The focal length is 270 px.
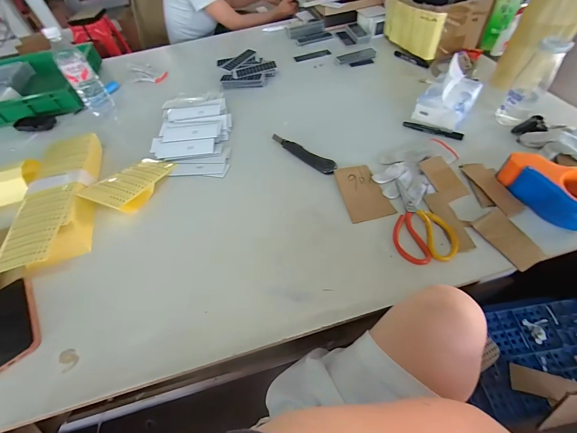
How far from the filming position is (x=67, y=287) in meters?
0.476

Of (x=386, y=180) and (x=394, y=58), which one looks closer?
(x=386, y=180)

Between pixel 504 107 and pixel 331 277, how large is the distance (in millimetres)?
543

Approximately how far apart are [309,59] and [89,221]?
78.6 cm

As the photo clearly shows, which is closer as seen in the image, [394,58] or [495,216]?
[495,216]

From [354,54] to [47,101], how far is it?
943 millimetres

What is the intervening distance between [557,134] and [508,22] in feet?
1.463

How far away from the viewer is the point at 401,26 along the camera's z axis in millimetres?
815

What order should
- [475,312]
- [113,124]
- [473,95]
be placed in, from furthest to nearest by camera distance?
[113,124], [473,95], [475,312]

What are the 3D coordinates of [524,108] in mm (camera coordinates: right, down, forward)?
(514, -235, 592)

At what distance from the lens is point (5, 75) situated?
93.5cm

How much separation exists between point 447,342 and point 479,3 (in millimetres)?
847

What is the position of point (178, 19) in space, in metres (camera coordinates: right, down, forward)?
(-0.472, -0.842, 1.160)

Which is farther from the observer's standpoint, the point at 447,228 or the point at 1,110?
the point at 1,110

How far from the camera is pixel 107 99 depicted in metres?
0.798

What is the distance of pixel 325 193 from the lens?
0.533 meters

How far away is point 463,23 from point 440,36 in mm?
59

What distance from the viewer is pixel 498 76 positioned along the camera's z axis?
0.682 m

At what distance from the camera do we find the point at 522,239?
44.0 centimetres

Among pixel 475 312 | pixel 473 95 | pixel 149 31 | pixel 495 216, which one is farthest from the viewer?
pixel 149 31

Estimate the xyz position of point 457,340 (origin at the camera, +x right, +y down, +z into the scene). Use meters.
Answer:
(0.202, 0.148, 0.326)

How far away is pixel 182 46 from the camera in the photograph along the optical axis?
1.027 m

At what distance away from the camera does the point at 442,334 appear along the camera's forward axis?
330 millimetres
